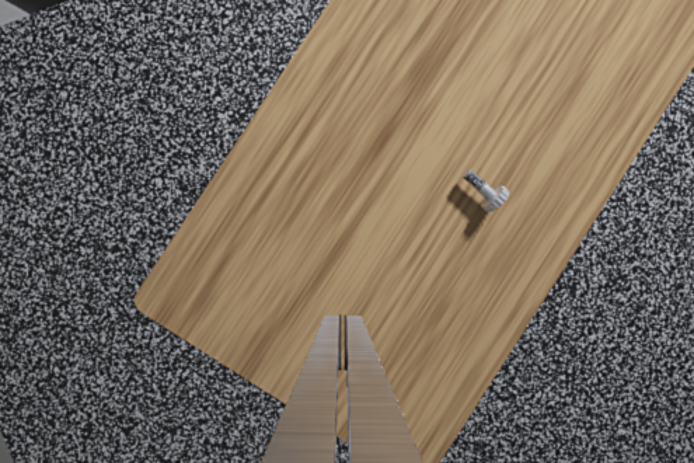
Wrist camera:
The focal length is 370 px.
For a straight-on approach to the bolt @ x=490, y=195, shift the end effector 9 cm to the right and 5 cm up.
To line the gripper up with the surface at x=16, y=432, it needs to move 21 cm to the left.
Measured from the fingertips, the surface at x=637, y=393 is 24 cm away.
Along where the gripper points, the separation between its tips and the bolt @ x=490, y=195 is 9 cm.
For the fingertips to be even with the surface at x=16, y=432, the arm must advance 9 cm.
The gripper's vertical error to the surface at x=16, y=432, expressed in its own frame, is 11 cm down.
